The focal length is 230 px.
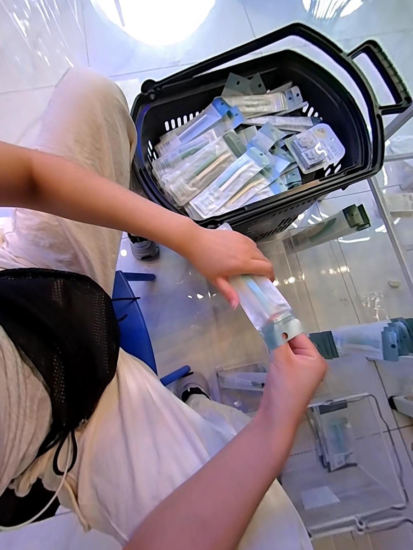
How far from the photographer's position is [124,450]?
0.29m

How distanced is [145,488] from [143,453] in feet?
0.11

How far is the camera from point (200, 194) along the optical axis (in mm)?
493

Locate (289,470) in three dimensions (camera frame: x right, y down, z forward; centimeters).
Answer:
(23.5, 55.7, 64.2)

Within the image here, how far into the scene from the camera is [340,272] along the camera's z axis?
77.5 centimetres

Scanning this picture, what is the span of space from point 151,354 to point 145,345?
25mm

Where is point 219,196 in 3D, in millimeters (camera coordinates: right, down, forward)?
(27, -168, 484)

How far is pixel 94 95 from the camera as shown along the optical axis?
0.35m

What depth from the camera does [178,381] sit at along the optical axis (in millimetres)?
671

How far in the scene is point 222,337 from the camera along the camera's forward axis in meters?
0.73

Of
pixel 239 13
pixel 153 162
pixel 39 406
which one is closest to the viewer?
pixel 39 406

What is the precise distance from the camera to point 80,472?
11.35 inches

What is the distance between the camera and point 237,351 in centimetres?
71.6

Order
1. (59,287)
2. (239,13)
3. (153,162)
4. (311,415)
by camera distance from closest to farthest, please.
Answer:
(59,287) < (153,162) < (311,415) < (239,13)

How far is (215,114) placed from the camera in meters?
0.52

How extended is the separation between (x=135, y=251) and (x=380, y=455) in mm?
939

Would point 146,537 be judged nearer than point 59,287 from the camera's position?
Yes

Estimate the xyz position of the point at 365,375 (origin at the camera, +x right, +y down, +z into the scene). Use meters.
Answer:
(0.498, 0.314, 0.708)

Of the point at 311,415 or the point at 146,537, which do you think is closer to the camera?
the point at 146,537

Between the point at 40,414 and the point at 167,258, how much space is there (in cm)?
57.8

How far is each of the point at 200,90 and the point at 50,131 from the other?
1.120 ft

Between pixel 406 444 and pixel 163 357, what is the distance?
0.77 metres

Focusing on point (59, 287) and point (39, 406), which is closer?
point (39, 406)
